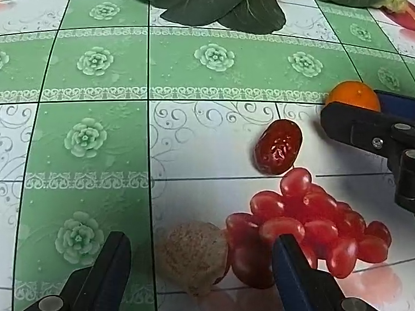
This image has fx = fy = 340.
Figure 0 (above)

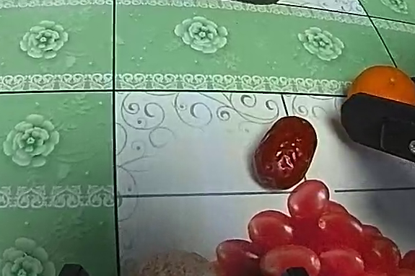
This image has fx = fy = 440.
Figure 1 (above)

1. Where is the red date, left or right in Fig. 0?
right
